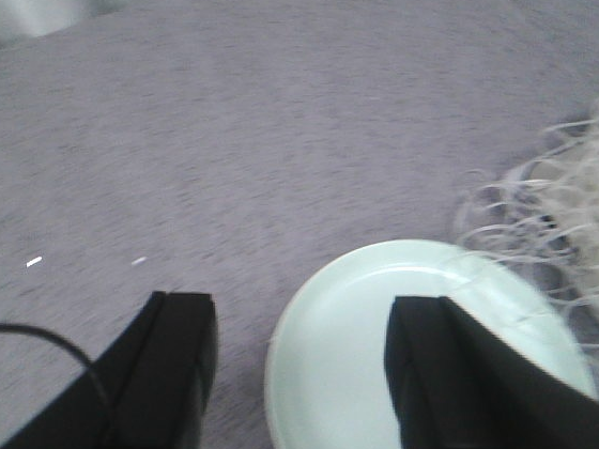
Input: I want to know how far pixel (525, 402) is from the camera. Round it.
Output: About 7 centimeters
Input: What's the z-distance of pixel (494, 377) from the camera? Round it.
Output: About 8 centimeters
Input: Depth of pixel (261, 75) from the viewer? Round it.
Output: About 46 centimeters
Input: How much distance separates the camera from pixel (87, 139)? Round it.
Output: About 44 centimeters
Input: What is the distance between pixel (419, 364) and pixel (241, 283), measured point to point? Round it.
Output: About 28 centimeters
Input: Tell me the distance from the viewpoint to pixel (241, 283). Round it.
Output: About 37 centimeters
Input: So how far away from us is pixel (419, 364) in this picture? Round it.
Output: About 9 centimeters
